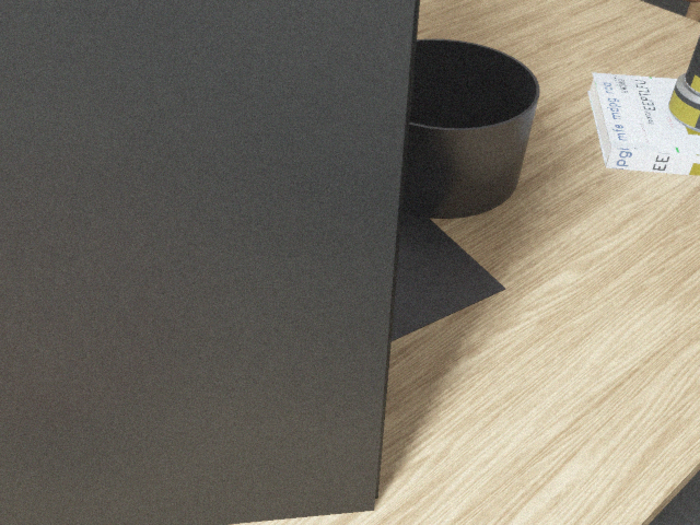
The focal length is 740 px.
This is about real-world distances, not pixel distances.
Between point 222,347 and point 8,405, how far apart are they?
0.354 feet

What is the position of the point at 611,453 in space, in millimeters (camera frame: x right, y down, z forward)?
(174, 127, 491)

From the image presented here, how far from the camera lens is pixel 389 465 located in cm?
48.1

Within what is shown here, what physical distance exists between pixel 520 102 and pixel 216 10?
1.714 ft

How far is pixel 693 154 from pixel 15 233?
643 mm

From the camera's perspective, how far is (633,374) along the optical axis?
542mm

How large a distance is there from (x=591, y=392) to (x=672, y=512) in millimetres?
728

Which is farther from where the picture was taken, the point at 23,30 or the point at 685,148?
the point at 685,148

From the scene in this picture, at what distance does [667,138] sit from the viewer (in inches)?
29.11

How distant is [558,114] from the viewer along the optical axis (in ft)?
2.678

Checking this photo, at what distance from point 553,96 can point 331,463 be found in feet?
1.901

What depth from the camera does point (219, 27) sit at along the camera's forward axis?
23.9 cm

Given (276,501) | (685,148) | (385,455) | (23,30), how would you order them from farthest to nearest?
(685,148)
(385,455)
(276,501)
(23,30)

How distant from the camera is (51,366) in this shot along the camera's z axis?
33.7 cm

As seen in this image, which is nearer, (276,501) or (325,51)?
(325,51)

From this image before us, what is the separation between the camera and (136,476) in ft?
1.319

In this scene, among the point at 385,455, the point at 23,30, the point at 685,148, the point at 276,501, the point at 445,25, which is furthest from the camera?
the point at 445,25

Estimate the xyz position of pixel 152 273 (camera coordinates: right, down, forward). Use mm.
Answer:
(-82, 5, 306)

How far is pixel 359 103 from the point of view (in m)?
0.264

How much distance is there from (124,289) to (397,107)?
13.8 centimetres

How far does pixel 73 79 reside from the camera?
0.245 meters

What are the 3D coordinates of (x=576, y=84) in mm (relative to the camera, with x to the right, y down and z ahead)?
(267, -209, 867)
